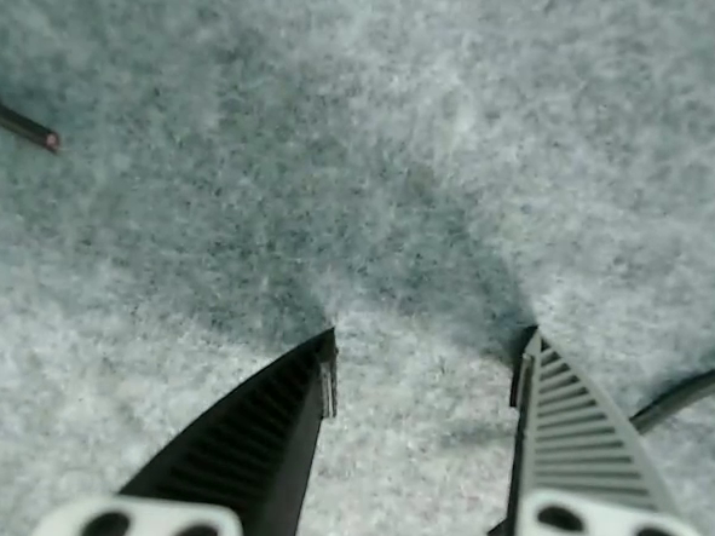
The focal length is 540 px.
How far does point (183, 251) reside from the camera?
0.113m

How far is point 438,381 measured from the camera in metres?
0.122

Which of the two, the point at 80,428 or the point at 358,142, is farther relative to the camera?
the point at 80,428

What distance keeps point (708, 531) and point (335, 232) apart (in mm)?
120

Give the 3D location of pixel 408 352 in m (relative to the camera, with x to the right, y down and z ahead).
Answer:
(0.011, 0.019, 0.120)

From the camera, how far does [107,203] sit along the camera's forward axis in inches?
4.35

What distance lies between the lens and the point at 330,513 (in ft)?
0.446

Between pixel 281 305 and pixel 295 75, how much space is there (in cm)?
4.7

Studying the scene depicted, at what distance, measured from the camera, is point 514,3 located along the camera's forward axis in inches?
3.78

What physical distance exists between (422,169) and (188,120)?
0.150 ft

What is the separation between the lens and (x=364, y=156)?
0.106m

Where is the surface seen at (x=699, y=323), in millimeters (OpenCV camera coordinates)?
(73, 12, 116)

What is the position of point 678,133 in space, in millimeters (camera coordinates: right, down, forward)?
(60, -25, 103)

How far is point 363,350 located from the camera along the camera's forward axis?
0.394 ft

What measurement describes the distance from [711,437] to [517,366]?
0.052 metres

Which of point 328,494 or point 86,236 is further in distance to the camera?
point 328,494

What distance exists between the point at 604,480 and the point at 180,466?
6.3 centimetres

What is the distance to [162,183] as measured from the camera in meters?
0.109

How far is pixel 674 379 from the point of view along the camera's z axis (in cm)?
12.1

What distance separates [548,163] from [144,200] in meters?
0.080
